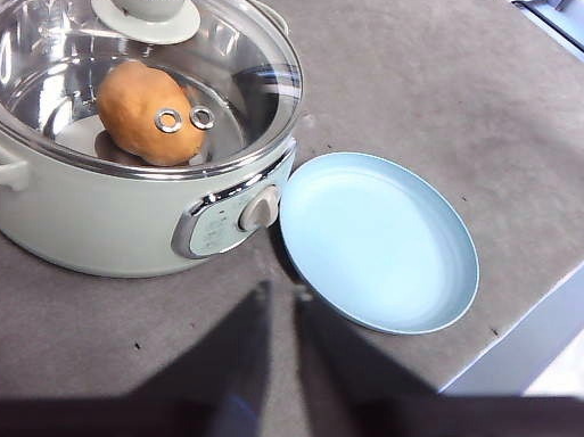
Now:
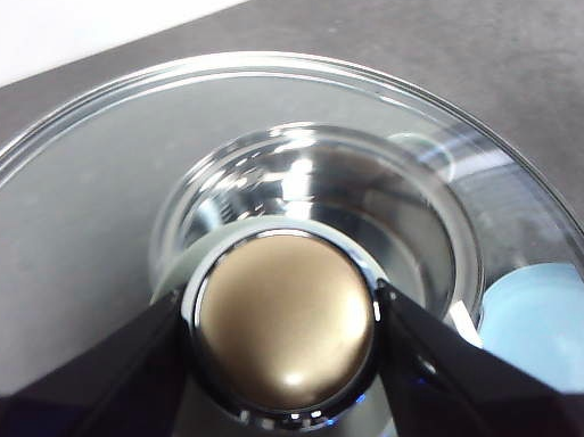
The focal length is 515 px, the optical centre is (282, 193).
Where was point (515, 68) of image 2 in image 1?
[348, 17]
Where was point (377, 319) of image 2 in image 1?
moved
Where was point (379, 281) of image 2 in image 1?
moved
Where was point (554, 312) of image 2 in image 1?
[355, 194]
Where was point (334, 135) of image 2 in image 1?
out of view
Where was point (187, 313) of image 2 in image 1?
moved
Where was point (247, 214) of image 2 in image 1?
out of view
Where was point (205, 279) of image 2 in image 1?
moved
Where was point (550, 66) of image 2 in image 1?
[376, 22]
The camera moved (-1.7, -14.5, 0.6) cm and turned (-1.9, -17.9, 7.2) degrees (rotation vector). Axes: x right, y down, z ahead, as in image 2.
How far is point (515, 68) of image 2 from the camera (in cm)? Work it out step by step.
Same point in image 1: (348, 17)
Lens distortion: small
With the camera's turn undone = (348, 17) rotated by (1.9, 17.9, -7.2) degrees = (499, -38)
Disparity in y = -38 - 68 = -106 px
Pixels from centre = -38 - 193 = -231 px
Depth = (focal length * move down - pixels from centre * move ahead) / disparity = (515 * (-14.5) - (-231) * 0.6) / (-106) = (-7467.5 - (-138.6)) / (-106) = -7328.9 / (-106) = 69.1 cm
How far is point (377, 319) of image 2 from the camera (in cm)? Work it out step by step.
Same point in image 1: it moved, so can't triangulate
Estimated depth ~ 11.4 cm
